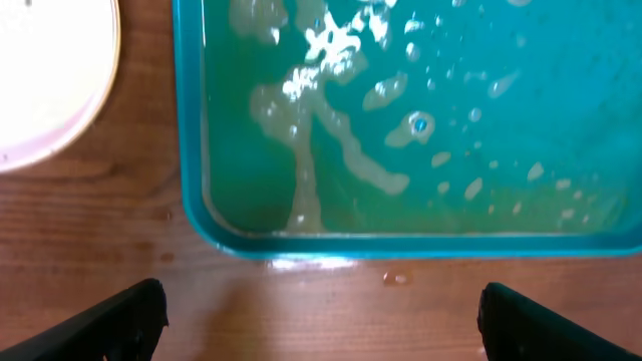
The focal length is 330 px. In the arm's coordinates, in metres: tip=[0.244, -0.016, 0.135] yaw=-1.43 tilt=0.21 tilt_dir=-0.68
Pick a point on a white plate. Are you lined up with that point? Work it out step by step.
White plate: pixel (40, 80)
Where the gripper would land: (291, 167)
Offset right in the image ≈ -0.142 m
Offset up in the image ≈ 0.058 m
Image right, in the arm's axes = (cos(yaw), sin(yaw)) = (cos(-1.43), sin(-1.43)) = (0.140, -0.990)
Image up, in the arm's axes = (-sin(yaw), cos(yaw)) = (0.990, 0.140)
Move = offset right * image right + offset up * image up = -0.142 * (0.140, -0.990) + 0.058 * (0.990, 0.140) = (0.038, 0.149) m
Target = tip + move = (0.244, -0.016) + (0.038, 0.149) = (0.282, 0.133) m
Distance to move = sqrt(0.038^2 + 0.149^2) = 0.154 m
Lined up (within 0.02 m)? 0.154 >= 0.02, so no
